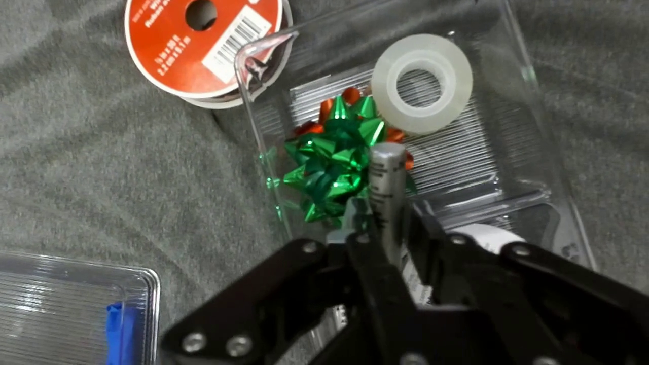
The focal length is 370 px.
Estimate the distance that separates the red spool seen at column 195, row 46 and the pen seen at column 388, row 184. No need to be exact. Around 15 cm.
Estimate the distance that separates the tray seen at column 464, row 152 and the tape seen at column 459, row 94. No need to be exact. Around 4 cm.
Estimate the distance that separates point column 252, row 79 and the green bow seen at column 324, row 162. No need to be exact. Around 8 cm.
Estimate the distance that separates point column 135, row 40 and point column 85, row 316. No need to be exact. Around 19 cm.
